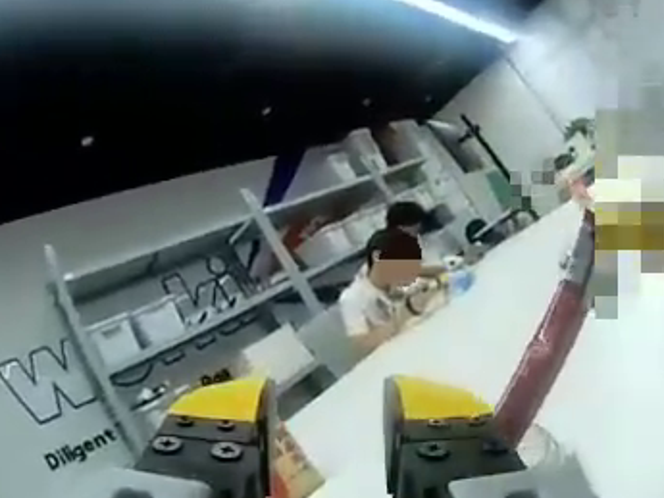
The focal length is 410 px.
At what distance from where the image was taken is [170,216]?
3168mm

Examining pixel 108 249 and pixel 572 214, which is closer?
pixel 572 214

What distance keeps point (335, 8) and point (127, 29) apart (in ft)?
4.977

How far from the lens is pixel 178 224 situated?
318.7 centimetres

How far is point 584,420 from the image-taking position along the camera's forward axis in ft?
1.178

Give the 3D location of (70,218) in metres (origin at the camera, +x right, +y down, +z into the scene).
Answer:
(-1.970, -0.166, 2.606)

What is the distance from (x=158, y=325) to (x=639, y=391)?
7.659ft

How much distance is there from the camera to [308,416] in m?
1.143

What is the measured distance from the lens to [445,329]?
1.170 meters

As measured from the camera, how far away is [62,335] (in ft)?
7.394

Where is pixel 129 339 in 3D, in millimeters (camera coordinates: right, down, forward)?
(-1131, 538, 2061)

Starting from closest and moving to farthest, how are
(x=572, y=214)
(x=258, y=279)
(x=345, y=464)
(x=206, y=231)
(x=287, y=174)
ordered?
(x=345, y=464)
(x=572, y=214)
(x=206, y=231)
(x=258, y=279)
(x=287, y=174)

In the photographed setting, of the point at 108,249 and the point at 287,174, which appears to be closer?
the point at 108,249

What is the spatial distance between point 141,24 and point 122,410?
205.2cm

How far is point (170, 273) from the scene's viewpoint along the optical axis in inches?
115.82

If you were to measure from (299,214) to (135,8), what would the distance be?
7.239 ft

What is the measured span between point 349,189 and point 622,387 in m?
3.430

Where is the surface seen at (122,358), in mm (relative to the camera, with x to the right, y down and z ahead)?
(-1149, 636, 1984)

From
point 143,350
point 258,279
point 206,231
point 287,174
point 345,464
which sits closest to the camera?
point 345,464

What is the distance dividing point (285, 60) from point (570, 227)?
2.427 meters

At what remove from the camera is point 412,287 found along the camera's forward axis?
1.664 m

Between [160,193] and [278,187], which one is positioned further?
[278,187]

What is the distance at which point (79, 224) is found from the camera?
264.0 cm
